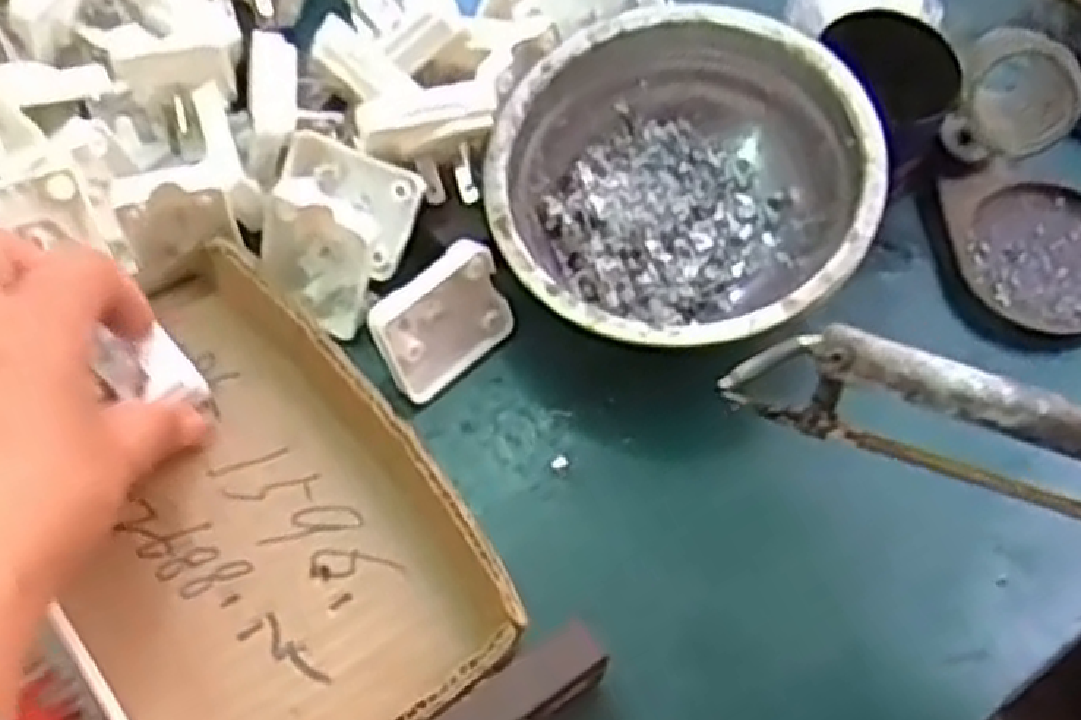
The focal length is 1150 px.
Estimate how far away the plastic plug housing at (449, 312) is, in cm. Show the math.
Opposite edges: (376, 348), (494, 259)
True span: about 5.0 cm
Apparent span = sqrt((494 - 376)^2 + (348 - 259)^2) = 148 px
Distance = focal length * true span / apparent span = 1150 * 5.0 / 148 = 38.9 cm
